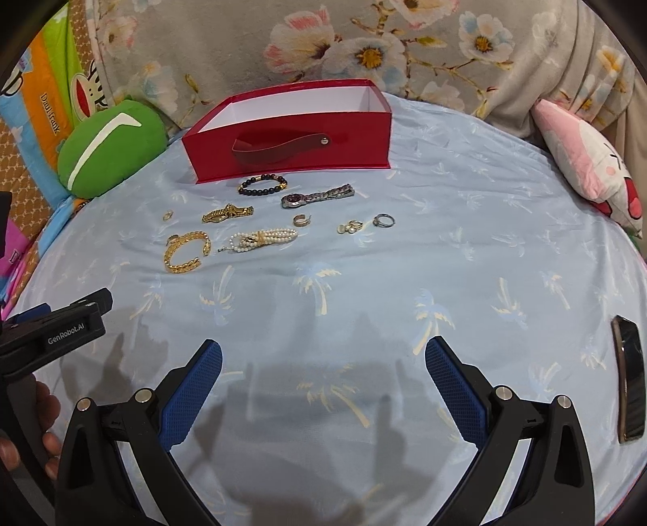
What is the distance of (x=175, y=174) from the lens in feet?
1.337

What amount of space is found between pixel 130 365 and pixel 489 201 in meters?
0.470

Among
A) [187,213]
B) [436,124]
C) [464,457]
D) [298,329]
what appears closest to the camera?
[464,457]

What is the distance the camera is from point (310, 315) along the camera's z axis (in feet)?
0.635

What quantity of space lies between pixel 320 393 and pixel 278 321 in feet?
0.217

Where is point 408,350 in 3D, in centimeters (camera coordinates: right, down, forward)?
(6.0, 5.7, 16.9)

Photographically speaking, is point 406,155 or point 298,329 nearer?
point 298,329

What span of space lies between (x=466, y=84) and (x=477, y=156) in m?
0.272

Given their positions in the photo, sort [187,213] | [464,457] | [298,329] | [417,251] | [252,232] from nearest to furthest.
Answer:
[464,457]
[298,329]
[417,251]
[252,232]
[187,213]

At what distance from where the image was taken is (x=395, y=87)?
51.1 cm

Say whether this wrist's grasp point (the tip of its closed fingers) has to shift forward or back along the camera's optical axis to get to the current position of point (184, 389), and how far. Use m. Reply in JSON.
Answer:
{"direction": "back", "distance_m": 0.058}

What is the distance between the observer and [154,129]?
503 millimetres

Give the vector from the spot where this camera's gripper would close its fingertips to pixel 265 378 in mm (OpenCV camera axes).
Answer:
(-42, 38, 32)

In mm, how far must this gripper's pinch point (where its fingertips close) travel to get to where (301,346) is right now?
53

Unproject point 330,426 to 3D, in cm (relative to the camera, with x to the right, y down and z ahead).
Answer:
(0.3, 9.7, 13.7)

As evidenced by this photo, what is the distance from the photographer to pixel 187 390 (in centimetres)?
7.3

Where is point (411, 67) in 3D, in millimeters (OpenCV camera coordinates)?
(218, -518, 449)

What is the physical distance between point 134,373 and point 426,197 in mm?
379

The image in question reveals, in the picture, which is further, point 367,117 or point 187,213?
point 187,213

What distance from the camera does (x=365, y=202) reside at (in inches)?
11.56

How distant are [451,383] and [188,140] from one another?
0.428m

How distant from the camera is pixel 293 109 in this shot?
1.581ft

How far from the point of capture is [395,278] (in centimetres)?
21.4

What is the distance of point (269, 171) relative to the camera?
36.5cm

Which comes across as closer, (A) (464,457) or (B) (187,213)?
(A) (464,457)

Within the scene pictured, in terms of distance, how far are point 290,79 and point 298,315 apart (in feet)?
2.030

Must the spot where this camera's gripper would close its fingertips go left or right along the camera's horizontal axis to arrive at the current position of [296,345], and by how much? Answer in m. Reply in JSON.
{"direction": "left", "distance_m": 0.022}
